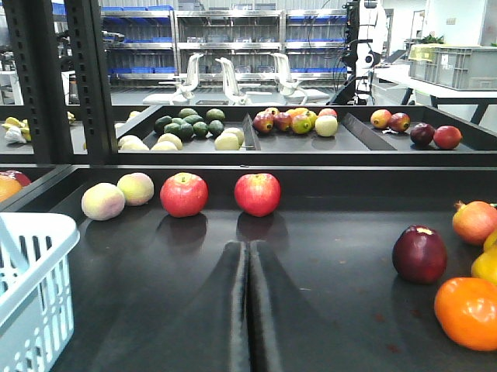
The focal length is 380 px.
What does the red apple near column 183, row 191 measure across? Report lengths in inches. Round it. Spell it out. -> four inches
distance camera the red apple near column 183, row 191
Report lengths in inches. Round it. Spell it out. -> thirty-one inches
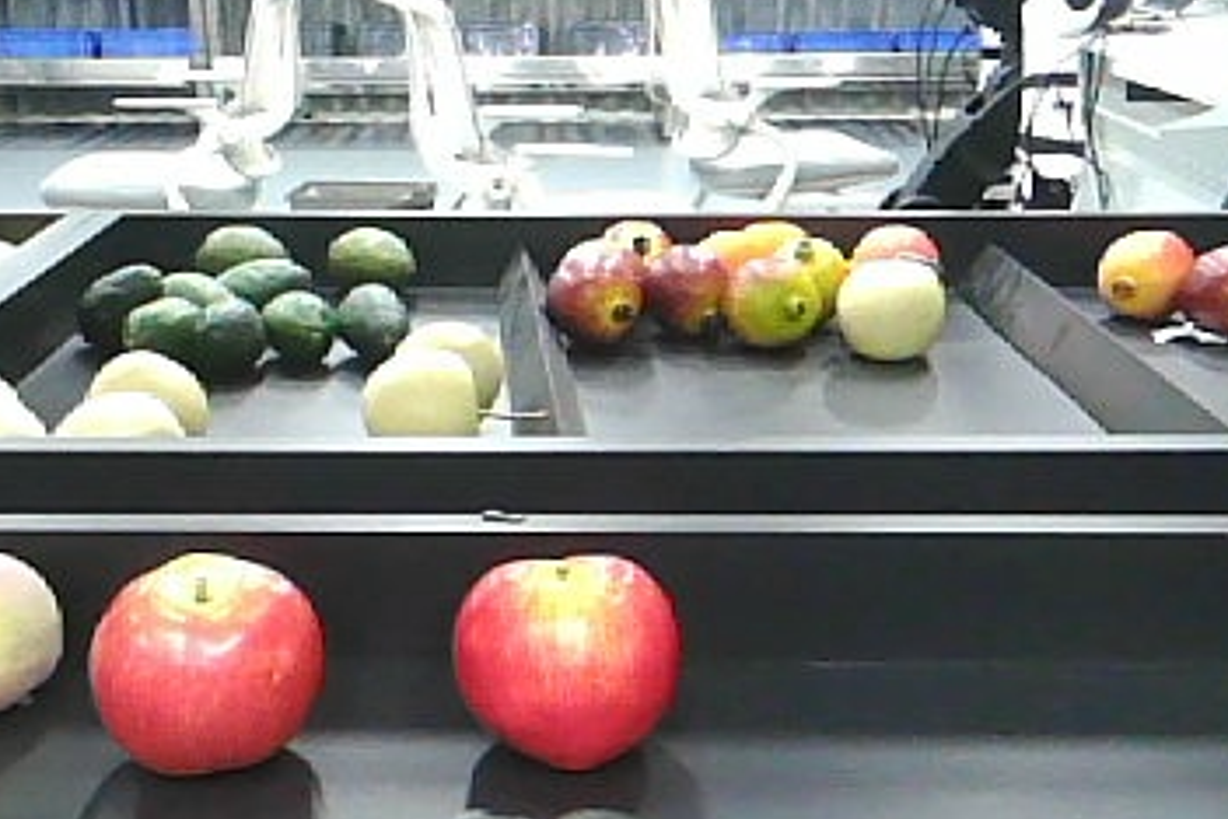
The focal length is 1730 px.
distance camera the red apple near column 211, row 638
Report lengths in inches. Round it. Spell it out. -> twenty-eight inches
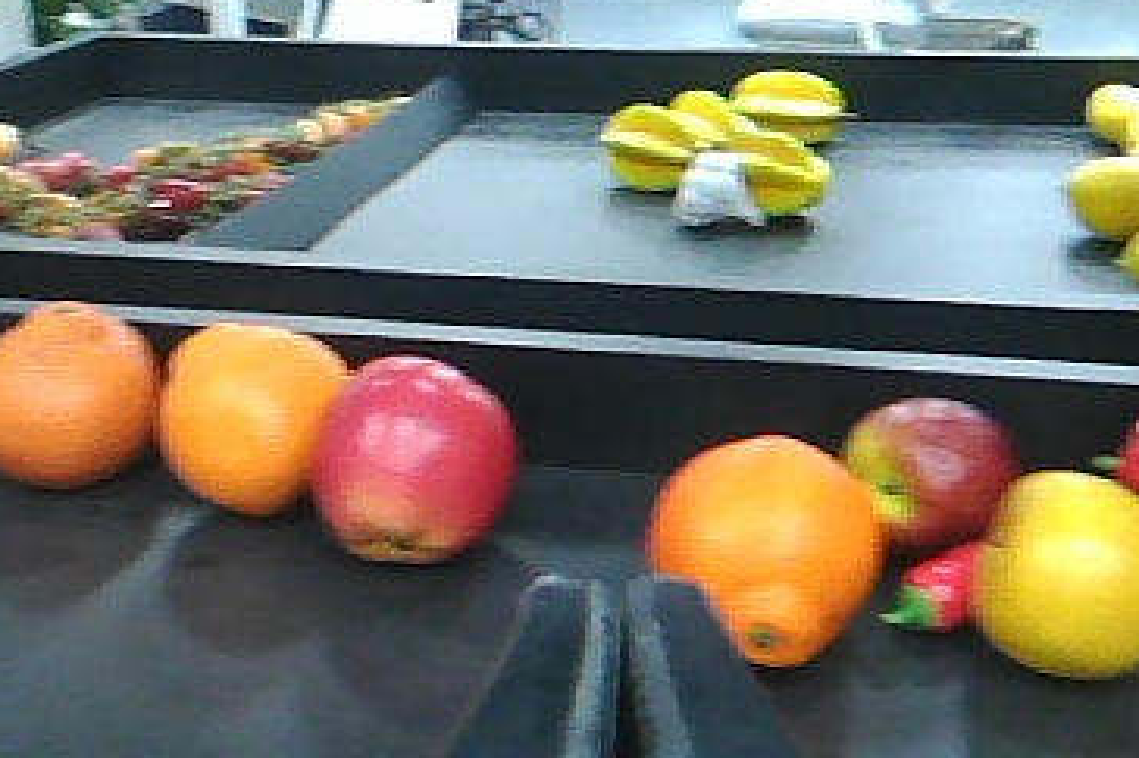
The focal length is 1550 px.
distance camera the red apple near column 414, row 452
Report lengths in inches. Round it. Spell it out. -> twenty-seven inches
